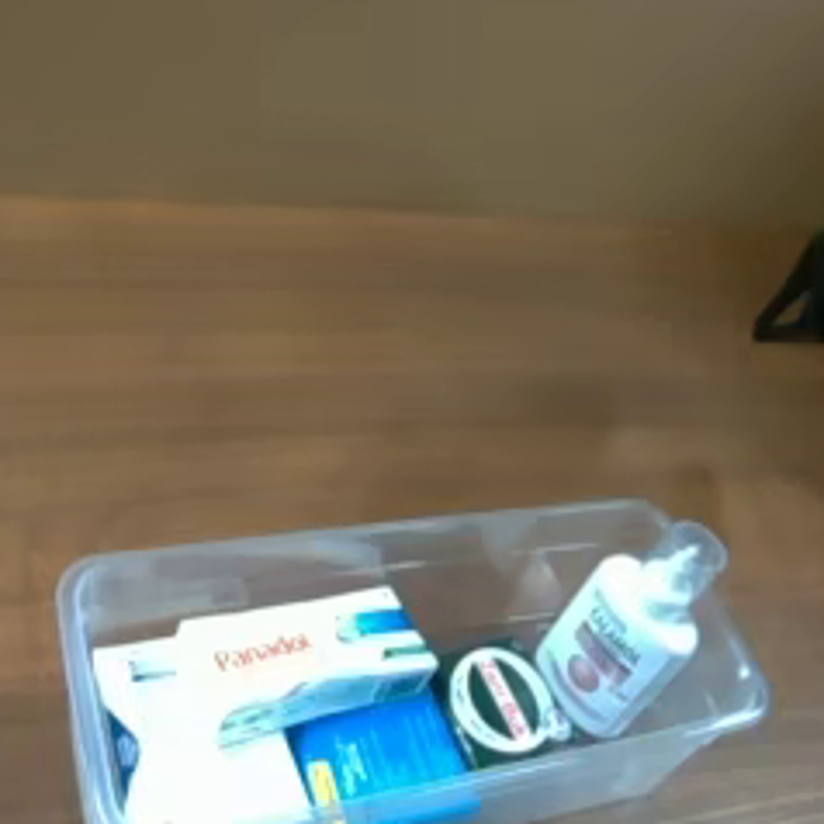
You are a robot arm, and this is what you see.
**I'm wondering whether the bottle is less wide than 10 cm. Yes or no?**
Yes.

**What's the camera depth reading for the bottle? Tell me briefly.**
That's 53.9 cm.

